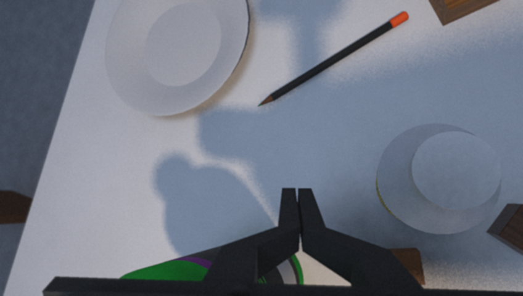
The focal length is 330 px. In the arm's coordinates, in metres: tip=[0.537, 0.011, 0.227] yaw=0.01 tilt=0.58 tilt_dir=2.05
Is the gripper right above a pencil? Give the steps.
Pencil: pixel (337, 57)
Where the gripper would land: (332, 200)
Gap right in the picture ≈ 0.007 m
Gap up in the picture ≈ 0.119 m
Picture right, in the arm's axes = (cos(yaw), sin(yaw)) = (cos(0.01), sin(0.01)) = (1.000, 0.010)
Picture up, in the arm's axes = (-sin(yaw), cos(yaw)) = (-0.010, 1.000)
Move = gap right × picture right + gap up × picture up = 0.007 × (1.000, 0.010) + 0.119 × (-0.010, 1.000) = (0.006, 0.119) m
New position = tip + move = (0.537, 0.011) + (0.006, 0.119) = (0.543, 0.130) m
Distance to move = √(0.006² + 0.119²) = 0.119 m
Lined up (within 0.02 m)? 0.119 ≥ 0.02, so no
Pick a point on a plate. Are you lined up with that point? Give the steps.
Plate: pixel (173, 51)
Where the gripper would land: (332, 200)
Gap right in the picture ≈ -0.157 m
Gap up in the picture ≈ 0.148 m
Picture right, in the arm's axes = (cos(yaw), sin(yaw)) = (cos(0.01), sin(0.01)) = (1.000, 0.010)
Picture up, in the arm's axes = (-sin(yaw), cos(yaw)) = (-0.010, 1.000)
Move = gap right × picture right + gap up × picture up = -0.157 × (1.000, 0.010) + 0.148 × (-0.010, 1.000) = (-0.158, 0.146) m
New position = tip + move = (0.537, 0.011) + (-0.158, 0.146) = (0.379, 0.157) m
Distance to move = √((-0.158)² + 0.146²) = 0.215 m
Lined up (within 0.02 m)? 0.215 ≥ 0.02, so no
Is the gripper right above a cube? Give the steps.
Cube: pixel (411, 261)
Where the gripper would land: (332, 200)
Gap right in the picture ≈ 0.055 m
Gap up in the picture ≈ -0.041 m
Picture right, in the arm's axes = (cos(yaw), sin(yaw)) = (cos(0.01), sin(0.01)) = (1.000, 0.010)
Picture up, in the arm's axes = (-sin(yaw), cos(yaw)) = (-0.010, 1.000)
Move = gap right × picture right + gap up × picture up = 0.055 × (1.000, 0.010) + (-0.041) × (-0.010, 1.000) = (0.055, -0.040) m
New position = tip + move = (0.537, 0.011) + (0.055, -0.040) = (0.592, -0.029) m
Distance to move = √(0.055² + (-0.040)²) = 0.068 m
Lined up (within 0.02 m)? 0.068 ≥ 0.02, so no
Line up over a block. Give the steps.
Block: pixel (509, 227)
Where the gripper would land: (332, 200)
Gap right in the picture ≈ 0.111 m
Gap up in the picture ≈ -0.015 m
Picture right, in the arm's axes = (cos(yaw), sin(yaw)) = (cos(0.01), sin(0.01)) = (1.000, 0.010)
Picture up, in the arm's axes = (-sin(yaw), cos(yaw)) = (-0.010, 1.000)
Move = gap right × picture right + gap up × picture up = 0.111 × (1.000, 0.010) + (-0.015) × (-0.010, 1.000) = (0.111, -0.014) m
New position = tip + move = (0.537, 0.011) + (0.111, -0.014) = (0.648, -0.003) m
Distance to move = √(0.111² + (-0.014)²) = 0.112 m
Lined up already (within 0.02 m)? 0.112 ≥ 0.02, so no
